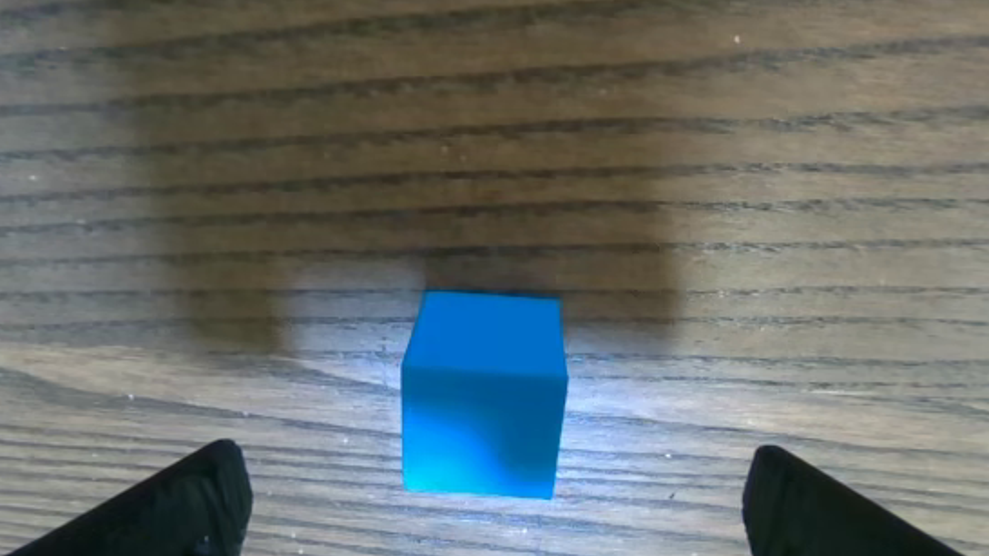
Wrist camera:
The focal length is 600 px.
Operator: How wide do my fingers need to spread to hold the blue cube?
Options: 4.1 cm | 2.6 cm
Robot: 2.6 cm
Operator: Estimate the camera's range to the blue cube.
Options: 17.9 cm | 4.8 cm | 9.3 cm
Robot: 9.3 cm
